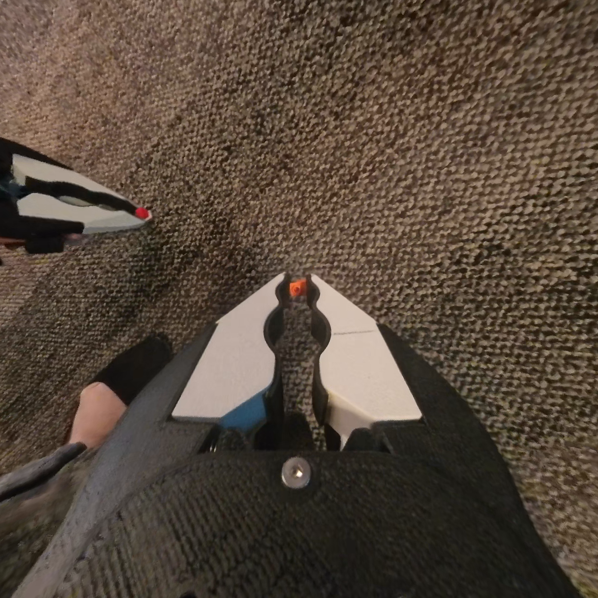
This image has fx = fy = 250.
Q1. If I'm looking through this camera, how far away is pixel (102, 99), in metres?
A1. About 0.304 metres.

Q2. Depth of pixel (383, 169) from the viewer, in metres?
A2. About 0.221 metres.

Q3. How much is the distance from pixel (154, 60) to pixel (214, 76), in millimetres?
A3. About 83 millimetres.

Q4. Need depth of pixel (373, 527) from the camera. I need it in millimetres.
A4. About 43 millimetres.

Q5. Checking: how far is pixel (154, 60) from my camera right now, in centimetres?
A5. About 28.1 centimetres.

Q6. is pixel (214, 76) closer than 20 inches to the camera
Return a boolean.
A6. True

